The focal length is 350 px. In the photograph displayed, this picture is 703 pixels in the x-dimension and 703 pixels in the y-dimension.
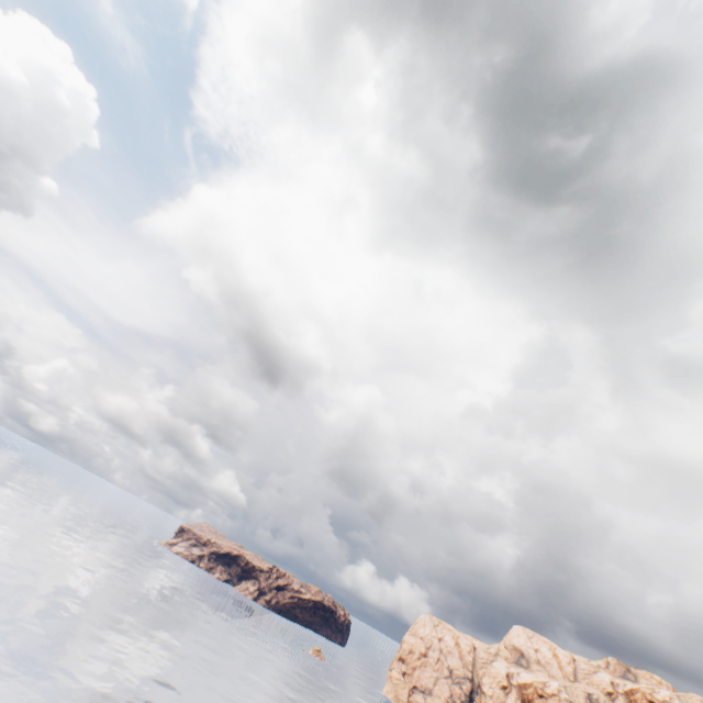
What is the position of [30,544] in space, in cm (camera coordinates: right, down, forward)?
(-7101, 4261, 7769)

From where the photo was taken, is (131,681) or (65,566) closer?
(131,681)

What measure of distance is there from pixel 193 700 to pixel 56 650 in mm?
20678

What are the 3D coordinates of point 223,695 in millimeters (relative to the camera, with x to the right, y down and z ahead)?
(-21218, 57097, 58281)

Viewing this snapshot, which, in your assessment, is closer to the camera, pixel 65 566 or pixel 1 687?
pixel 1 687

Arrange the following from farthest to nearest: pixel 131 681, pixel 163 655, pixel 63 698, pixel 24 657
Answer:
pixel 163 655, pixel 131 681, pixel 24 657, pixel 63 698

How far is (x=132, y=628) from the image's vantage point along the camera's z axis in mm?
64250

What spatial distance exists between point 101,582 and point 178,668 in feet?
108

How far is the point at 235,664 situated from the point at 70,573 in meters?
39.5

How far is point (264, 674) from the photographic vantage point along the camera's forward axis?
76.9 metres

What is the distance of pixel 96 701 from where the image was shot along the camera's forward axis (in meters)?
40.9

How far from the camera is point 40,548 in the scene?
78.4 m

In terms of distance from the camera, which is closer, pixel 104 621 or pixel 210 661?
pixel 104 621

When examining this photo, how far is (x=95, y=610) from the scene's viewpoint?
63.5 meters

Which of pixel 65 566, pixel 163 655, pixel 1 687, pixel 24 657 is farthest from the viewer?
pixel 65 566

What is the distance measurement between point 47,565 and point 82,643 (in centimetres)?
3083

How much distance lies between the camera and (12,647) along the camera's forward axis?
42.2 m

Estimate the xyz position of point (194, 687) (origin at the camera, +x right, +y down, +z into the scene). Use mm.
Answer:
(-24979, 53552, 56094)

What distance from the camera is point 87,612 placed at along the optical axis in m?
61.1

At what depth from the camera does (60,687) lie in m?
40.1

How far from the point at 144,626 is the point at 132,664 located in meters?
17.8

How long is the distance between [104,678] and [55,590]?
26451 mm

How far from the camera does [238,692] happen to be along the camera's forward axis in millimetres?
62438
